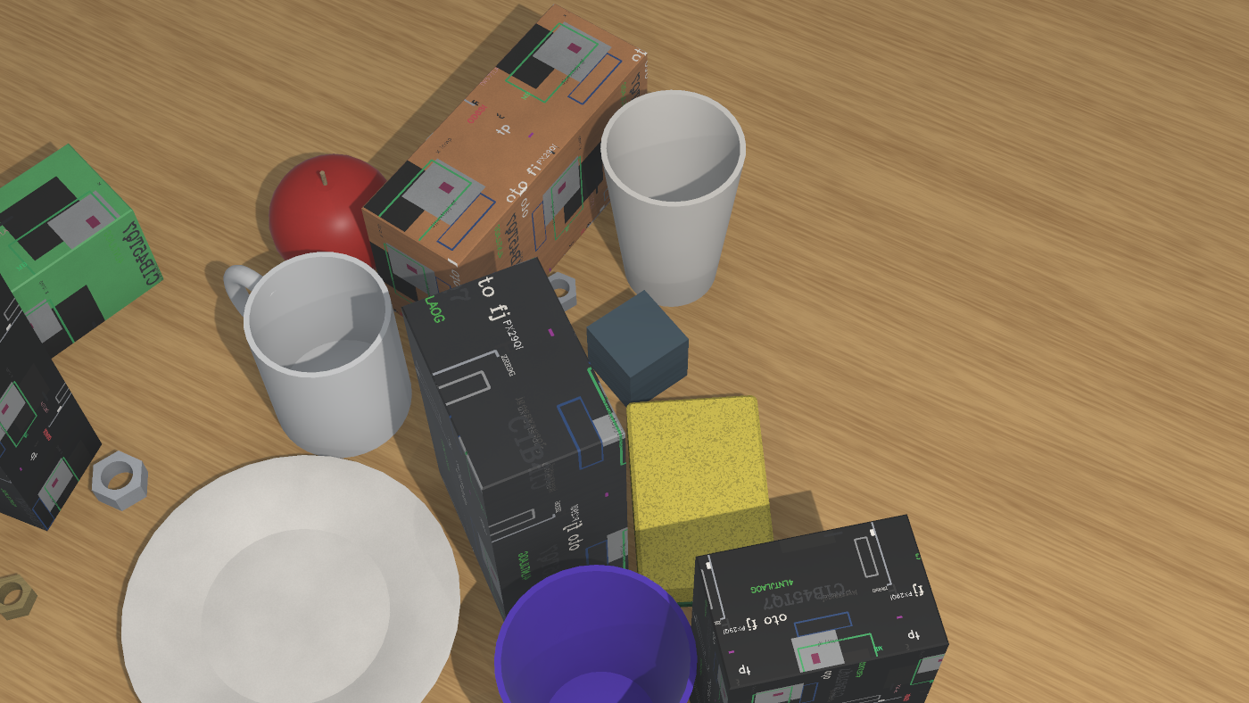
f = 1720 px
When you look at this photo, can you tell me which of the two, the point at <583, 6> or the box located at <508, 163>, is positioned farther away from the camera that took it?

The point at <583, 6>.

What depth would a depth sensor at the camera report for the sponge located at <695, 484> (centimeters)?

88.9 centimetres.

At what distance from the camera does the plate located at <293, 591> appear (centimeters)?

88.8 centimetres.

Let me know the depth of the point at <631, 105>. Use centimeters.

90.5 centimetres.

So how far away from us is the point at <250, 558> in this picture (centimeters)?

89.7 centimetres.

